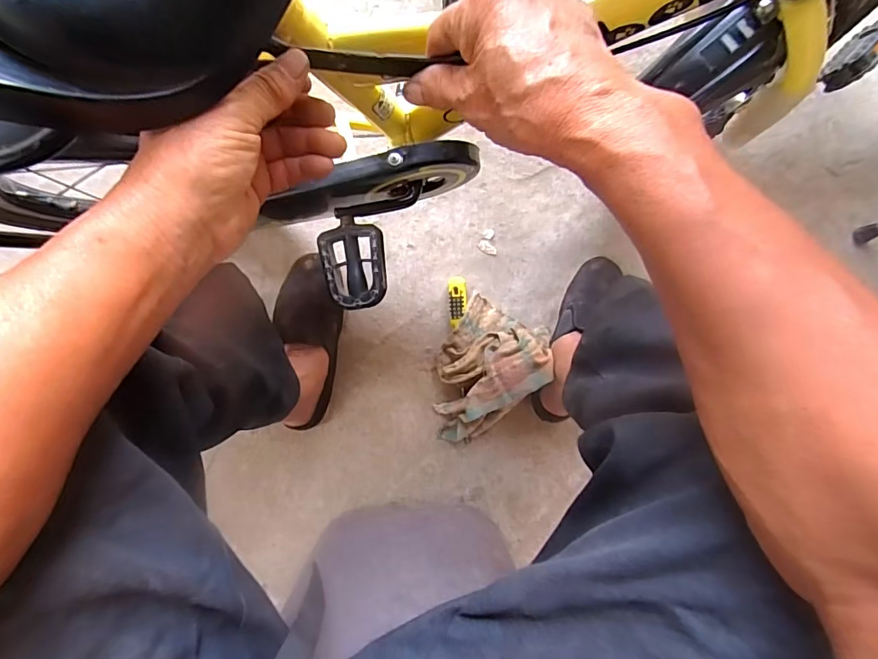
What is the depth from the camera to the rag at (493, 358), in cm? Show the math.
Edges: (474, 291), (474, 437)
True span across the view ≈ 21.1 cm
Span in pixels = 437 − 291 = 146 px
Focal length ≈ 460 px
Depth = focal length × true span ÷ span in pixels = 460 × 21.1 ÷ 146 = 66.5 cm
